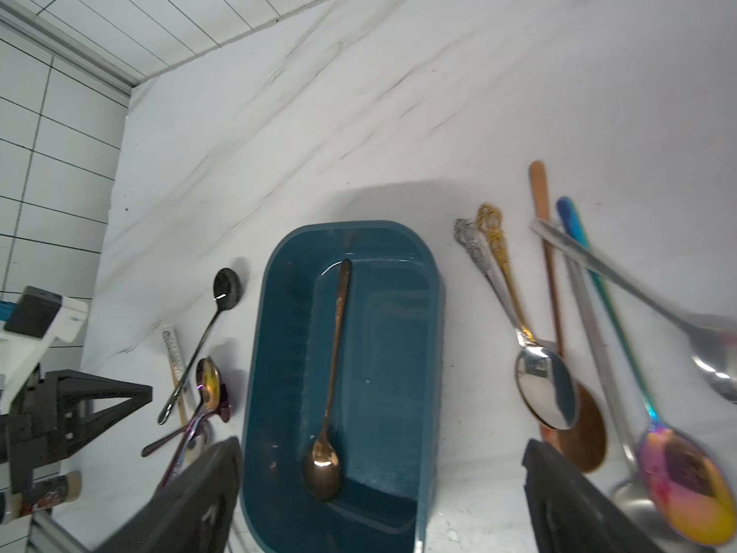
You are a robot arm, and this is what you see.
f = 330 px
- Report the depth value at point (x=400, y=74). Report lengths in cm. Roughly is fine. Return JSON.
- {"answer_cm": 34}
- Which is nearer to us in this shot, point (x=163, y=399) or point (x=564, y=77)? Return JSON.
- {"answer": "point (x=564, y=77)"}
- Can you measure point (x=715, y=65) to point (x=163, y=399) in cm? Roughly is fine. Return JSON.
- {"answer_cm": 64}
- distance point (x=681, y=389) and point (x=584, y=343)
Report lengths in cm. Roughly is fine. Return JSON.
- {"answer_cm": 6}
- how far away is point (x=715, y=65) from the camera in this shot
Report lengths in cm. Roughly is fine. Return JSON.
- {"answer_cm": 21}
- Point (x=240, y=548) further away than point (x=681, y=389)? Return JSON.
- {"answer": true}
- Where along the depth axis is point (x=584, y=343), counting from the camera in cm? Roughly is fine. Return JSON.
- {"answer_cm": 23}
